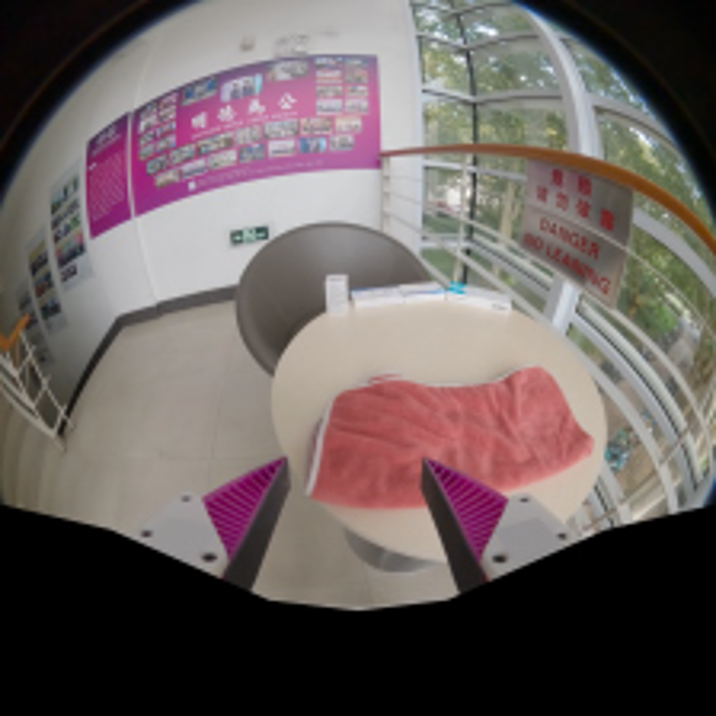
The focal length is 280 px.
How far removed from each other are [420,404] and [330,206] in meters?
2.200

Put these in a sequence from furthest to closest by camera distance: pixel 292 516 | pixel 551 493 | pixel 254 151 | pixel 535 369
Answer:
1. pixel 254 151
2. pixel 292 516
3. pixel 535 369
4. pixel 551 493

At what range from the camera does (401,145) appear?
181.9 centimetres

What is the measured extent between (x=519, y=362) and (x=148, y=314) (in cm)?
302.0

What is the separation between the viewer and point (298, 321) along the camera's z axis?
3.758ft

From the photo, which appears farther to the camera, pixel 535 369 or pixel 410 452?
pixel 535 369

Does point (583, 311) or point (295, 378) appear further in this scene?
point (583, 311)

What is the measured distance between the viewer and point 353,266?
1190mm

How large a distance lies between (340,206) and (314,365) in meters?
2.079

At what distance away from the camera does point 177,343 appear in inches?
74.46

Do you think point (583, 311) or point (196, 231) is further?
point (196, 231)

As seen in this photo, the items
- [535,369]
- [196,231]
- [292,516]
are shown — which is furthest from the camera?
[196,231]

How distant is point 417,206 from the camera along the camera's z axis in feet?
7.068

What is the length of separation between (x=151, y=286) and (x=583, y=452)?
3045mm

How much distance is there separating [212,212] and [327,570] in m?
2.529

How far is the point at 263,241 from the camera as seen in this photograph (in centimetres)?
216.7

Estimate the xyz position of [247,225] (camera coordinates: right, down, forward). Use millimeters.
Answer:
(-932, -1109, 2041)

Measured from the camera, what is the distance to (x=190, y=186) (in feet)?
5.479

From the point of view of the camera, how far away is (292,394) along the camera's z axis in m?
0.409

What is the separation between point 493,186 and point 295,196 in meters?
1.826

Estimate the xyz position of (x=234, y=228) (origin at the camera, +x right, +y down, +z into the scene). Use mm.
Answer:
(-1046, -1088, 2027)

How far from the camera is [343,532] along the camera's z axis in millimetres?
920

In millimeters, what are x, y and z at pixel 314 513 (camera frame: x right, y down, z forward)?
(-174, 623, 986)
